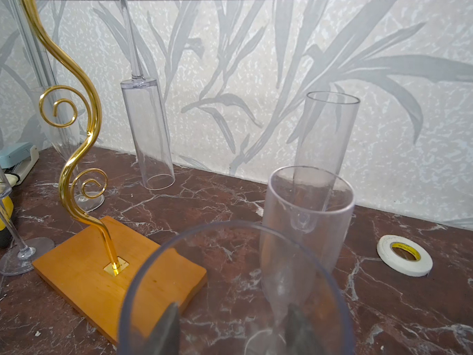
The tape roll sits on which side of the fingers, left or right? Tell me briefly.
Right, as far as I can tell.

How far does the tape roll lie from the point of view of this shot? Use cm. A rough figure will do. Tell me briefly.
The camera is 35 centimetres from the tape roll.

